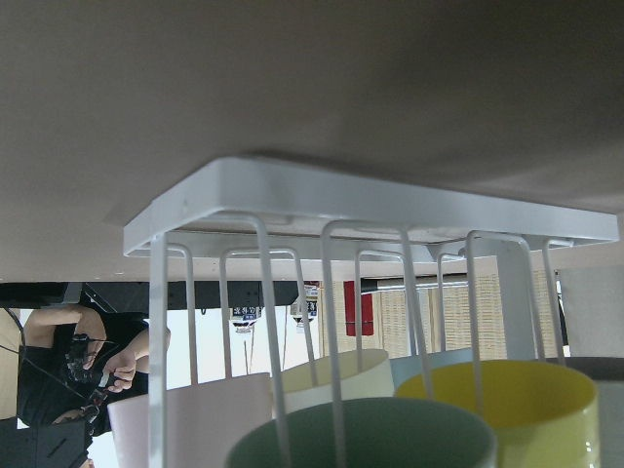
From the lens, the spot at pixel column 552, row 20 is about 3 in away.
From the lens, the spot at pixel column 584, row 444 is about 6 in away.
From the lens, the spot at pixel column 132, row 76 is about 3 in away.
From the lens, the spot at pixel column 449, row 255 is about 13 in away.
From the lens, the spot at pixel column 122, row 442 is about 8 in away.
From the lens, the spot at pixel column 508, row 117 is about 4 in away.
